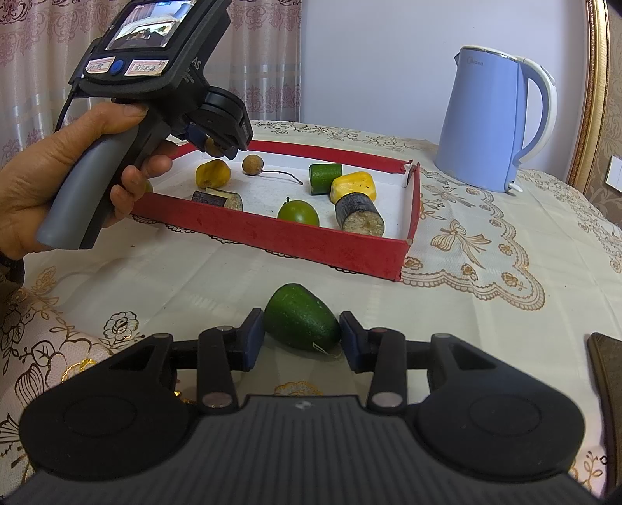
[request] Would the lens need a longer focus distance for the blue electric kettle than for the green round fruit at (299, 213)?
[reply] Yes.
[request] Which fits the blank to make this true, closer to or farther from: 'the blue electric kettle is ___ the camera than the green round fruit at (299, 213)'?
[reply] Farther from.
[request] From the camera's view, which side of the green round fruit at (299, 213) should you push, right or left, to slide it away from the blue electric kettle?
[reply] Right.
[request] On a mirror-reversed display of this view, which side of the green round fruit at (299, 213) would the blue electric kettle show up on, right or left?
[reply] Left.
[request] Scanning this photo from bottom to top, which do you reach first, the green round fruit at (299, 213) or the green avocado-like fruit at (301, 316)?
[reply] The green avocado-like fruit.
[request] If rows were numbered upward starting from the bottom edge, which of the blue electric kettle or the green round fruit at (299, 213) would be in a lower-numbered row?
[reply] The green round fruit.
